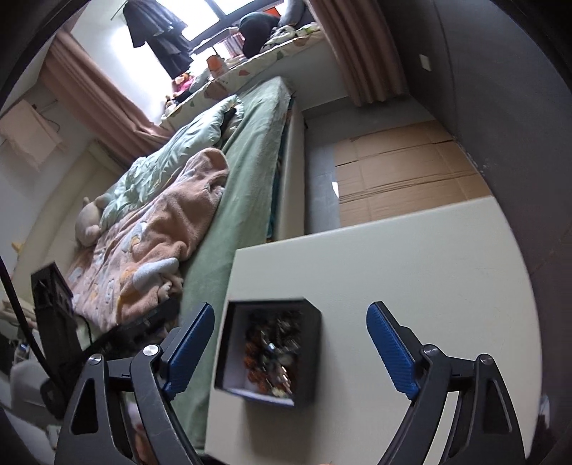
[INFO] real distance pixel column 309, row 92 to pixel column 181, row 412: 178.3 centimeters
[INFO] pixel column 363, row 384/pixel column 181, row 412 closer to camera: Pixel column 363, row 384
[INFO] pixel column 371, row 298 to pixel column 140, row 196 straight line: 103.0 centimeters
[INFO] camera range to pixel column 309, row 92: 131.9 centimeters
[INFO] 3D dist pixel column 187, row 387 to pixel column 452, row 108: 135.4 centimeters
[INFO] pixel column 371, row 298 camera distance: 24.5 centimeters
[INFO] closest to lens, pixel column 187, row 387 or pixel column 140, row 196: Pixel column 187, row 387
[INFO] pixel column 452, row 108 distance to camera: 67.3 centimeters
